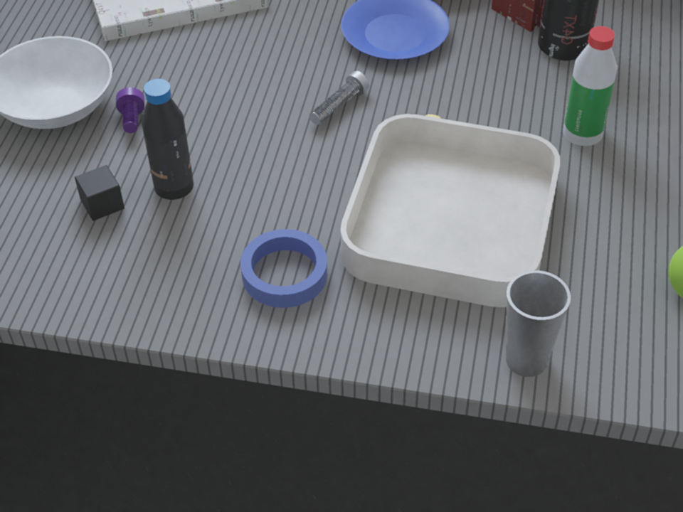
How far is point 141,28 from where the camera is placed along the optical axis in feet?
5.44

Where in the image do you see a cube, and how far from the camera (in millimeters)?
(99, 193), 1398 millimeters

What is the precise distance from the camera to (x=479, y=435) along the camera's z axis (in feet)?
7.14

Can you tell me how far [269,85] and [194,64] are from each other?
0.12 metres

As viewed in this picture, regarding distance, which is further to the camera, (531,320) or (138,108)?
(138,108)

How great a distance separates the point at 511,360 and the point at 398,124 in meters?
0.38

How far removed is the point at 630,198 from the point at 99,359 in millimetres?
1237

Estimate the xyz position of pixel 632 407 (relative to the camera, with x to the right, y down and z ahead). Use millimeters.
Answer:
(310, 162, 1236)

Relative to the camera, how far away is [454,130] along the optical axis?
1.47 m

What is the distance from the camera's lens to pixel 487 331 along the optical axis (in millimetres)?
1306

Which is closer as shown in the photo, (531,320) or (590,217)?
(531,320)

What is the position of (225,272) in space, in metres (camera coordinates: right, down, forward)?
(-0.137, 0.019, 1.368)

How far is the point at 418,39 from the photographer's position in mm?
1643

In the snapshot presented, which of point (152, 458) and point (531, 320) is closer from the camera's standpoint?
point (531, 320)

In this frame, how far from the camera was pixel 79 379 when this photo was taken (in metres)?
2.27

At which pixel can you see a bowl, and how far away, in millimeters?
(53, 81), 1591 millimeters

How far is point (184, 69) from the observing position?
1613 millimetres

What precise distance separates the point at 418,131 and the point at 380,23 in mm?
252

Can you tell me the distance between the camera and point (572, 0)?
1531mm
